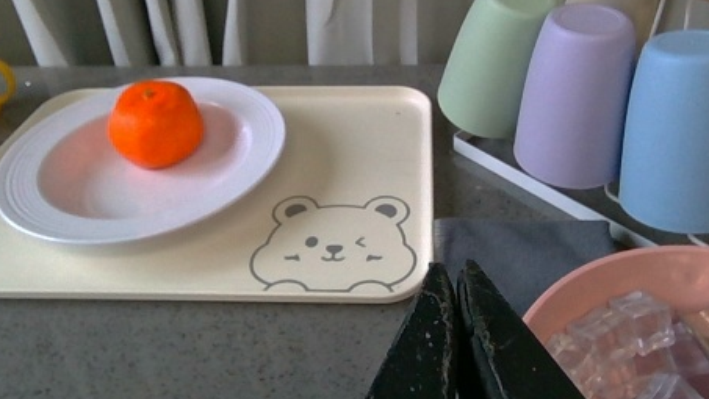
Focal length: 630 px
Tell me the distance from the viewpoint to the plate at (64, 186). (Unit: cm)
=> 48.4
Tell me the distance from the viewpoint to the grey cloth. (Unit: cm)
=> 41.5
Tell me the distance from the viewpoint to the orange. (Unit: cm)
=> 49.4
